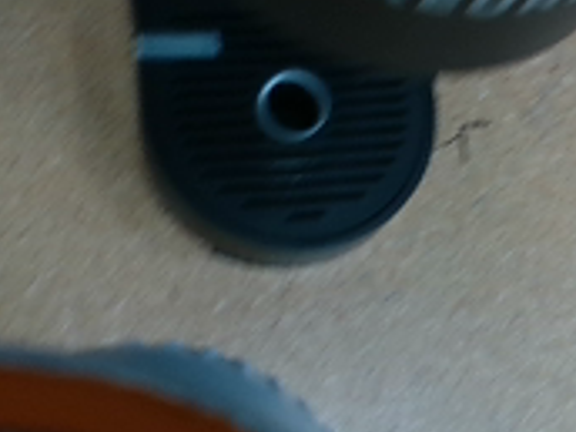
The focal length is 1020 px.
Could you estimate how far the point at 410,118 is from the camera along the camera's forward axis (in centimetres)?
40.7

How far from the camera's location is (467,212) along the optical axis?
43.3cm

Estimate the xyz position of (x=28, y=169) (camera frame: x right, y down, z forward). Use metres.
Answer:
(-0.102, -0.019, 0.408)

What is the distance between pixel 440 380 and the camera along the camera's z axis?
1.354 feet

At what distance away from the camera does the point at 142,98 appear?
39.4cm

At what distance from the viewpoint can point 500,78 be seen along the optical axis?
0.45 meters

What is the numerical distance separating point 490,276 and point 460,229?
0.02 meters

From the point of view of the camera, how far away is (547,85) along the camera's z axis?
0.45 metres

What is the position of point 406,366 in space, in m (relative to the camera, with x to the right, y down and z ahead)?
(0.047, 0.060, 0.412)

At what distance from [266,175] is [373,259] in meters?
0.06

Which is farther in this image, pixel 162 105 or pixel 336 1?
pixel 162 105

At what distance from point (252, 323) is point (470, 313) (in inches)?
3.54

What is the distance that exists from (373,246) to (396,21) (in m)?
0.23

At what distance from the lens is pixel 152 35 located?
0.40 metres

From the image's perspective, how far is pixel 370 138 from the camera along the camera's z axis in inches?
15.82

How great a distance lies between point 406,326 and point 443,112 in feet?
0.31

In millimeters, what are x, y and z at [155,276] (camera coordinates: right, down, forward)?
(-52, 23, 405)

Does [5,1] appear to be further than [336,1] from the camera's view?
Yes

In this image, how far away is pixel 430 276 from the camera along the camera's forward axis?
0.42 meters

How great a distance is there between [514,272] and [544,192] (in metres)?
0.04
